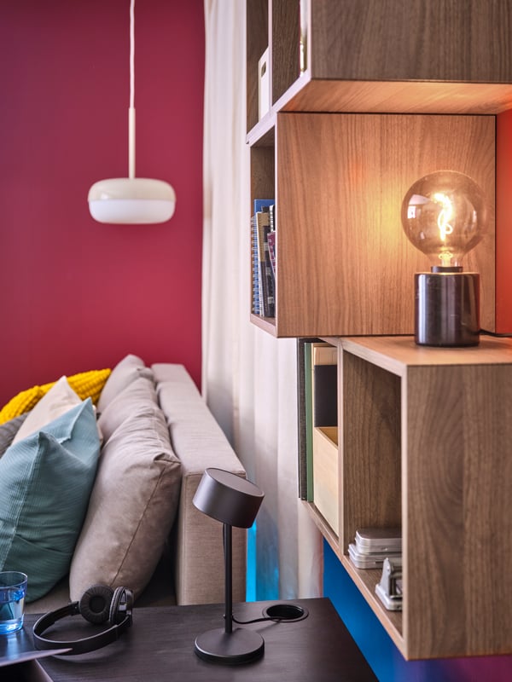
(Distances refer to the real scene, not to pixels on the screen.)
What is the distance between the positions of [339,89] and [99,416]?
1.83 metres

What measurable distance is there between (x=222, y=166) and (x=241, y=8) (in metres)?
0.63

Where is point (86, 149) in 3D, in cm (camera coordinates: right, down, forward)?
(-76, -86, 359)

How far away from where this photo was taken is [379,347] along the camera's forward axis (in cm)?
100

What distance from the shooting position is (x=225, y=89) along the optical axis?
2.86 meters

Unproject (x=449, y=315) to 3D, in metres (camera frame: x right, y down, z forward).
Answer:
(0.23, -0.03, 0.97)

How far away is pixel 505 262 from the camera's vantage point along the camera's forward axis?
111 centimetres

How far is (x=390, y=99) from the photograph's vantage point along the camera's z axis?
3.46 ft

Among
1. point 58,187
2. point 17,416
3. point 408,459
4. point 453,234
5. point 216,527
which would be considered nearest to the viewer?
point 408,459

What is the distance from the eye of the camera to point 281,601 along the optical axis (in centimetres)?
141

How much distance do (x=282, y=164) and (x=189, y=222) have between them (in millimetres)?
2605

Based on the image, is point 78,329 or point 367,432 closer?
point 367,432

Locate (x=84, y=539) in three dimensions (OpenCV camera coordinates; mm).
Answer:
(-344, 396, 1595)

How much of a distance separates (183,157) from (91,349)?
3.22ft

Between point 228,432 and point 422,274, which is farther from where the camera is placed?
point 228,432

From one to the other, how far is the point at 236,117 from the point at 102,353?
1.44 m

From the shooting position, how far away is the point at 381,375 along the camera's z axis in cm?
115

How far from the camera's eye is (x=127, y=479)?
1552 mm

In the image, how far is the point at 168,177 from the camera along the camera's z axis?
3668 mm

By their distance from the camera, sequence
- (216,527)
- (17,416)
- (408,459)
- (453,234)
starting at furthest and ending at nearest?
(17,416) → (216,527) → (453,234) → (408,459)

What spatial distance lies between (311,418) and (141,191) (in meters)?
1.65

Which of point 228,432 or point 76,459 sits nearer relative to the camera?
point 76,459

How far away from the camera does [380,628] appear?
149 centimetres
